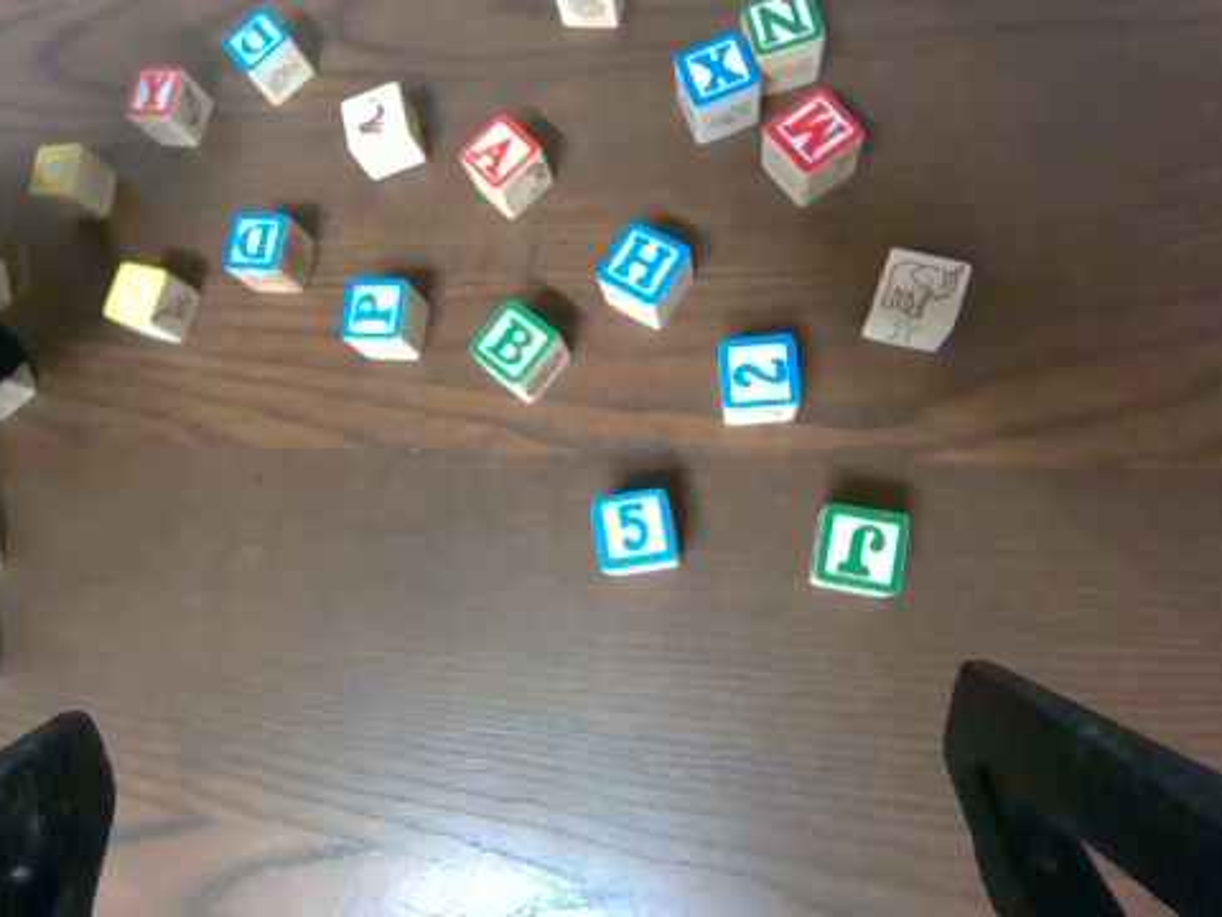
- Does the pale picture cube seen at <922, 289> have a width larger than 2 cm?
- Yes.
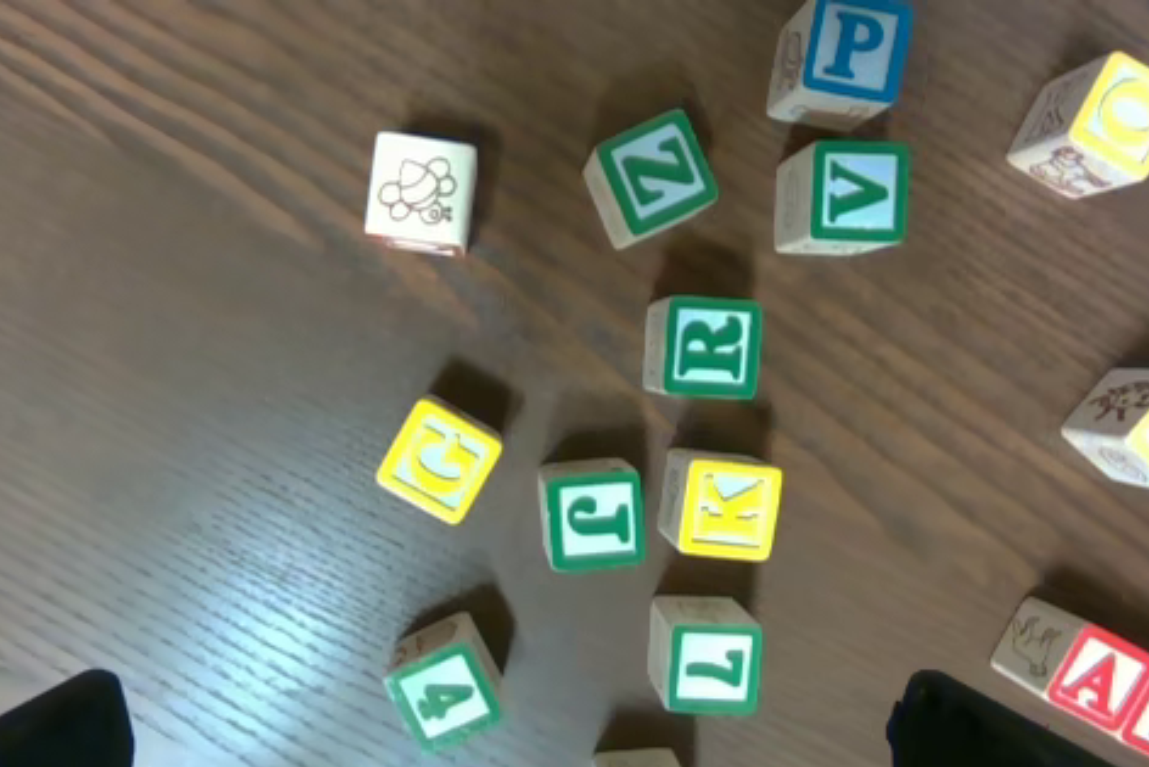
- Does the yellow cube seen at <441, 458> have a width larger than 1 cm?
- Yes.
